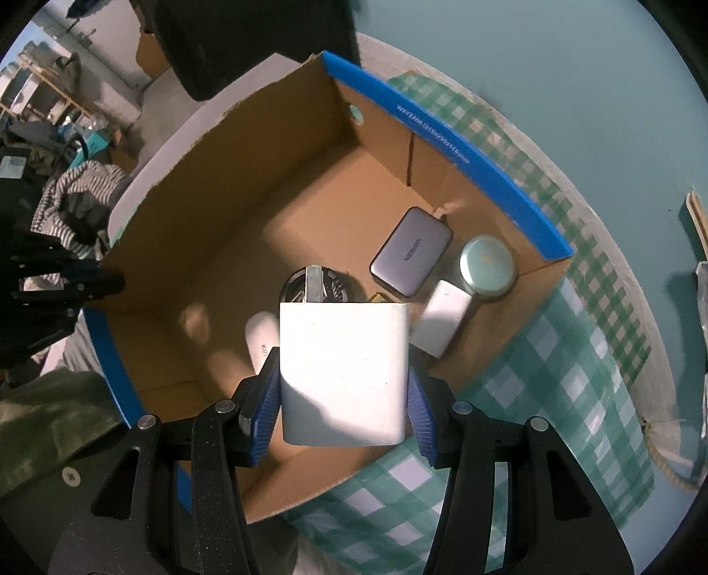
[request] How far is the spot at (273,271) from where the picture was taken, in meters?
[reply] Approx. 0.256 m
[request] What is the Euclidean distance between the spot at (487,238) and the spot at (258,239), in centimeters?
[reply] Approx. 20.9 cm
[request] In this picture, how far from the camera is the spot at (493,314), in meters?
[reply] Approx. 0.164 m
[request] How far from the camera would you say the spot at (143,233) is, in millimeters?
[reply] Approx. 181 mm
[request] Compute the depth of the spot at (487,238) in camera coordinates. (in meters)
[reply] Approx. 0.168 m
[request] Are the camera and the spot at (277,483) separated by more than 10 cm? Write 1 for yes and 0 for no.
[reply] 1
